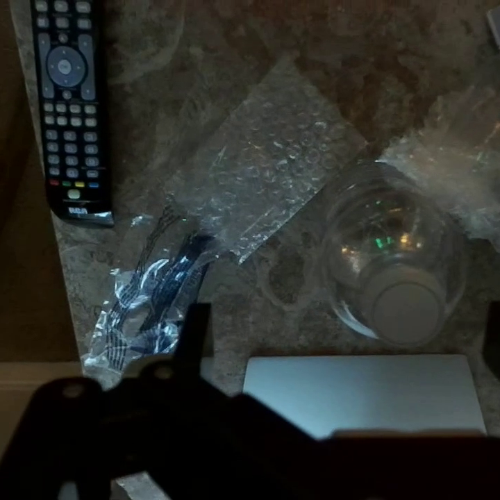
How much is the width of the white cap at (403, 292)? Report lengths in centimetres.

2.9 centimetres

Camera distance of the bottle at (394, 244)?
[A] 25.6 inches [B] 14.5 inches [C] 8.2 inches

[C] 8.2 inches

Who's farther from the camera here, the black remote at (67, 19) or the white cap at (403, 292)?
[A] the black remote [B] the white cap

[A] the black remote

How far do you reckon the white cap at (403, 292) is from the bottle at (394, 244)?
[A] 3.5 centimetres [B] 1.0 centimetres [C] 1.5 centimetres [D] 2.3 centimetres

[A] 3.5 centimetres

